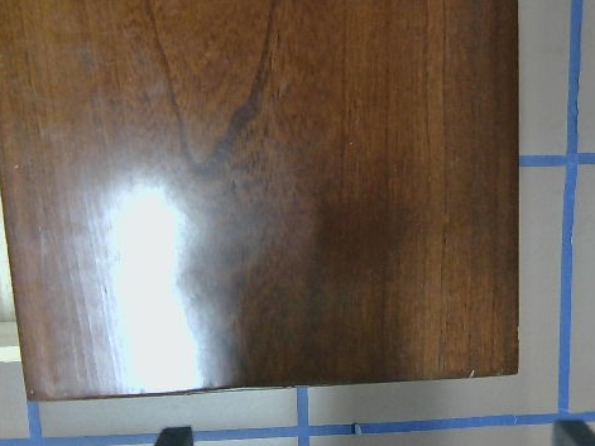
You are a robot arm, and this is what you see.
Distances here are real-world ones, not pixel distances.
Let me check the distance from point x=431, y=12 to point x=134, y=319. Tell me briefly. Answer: Straight line: 21.3 cm.
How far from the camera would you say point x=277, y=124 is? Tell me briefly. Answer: I'd estimate 29.2 cm.
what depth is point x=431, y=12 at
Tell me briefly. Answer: About 28.1 cm.
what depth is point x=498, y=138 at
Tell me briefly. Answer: Close to 29.0 cm.
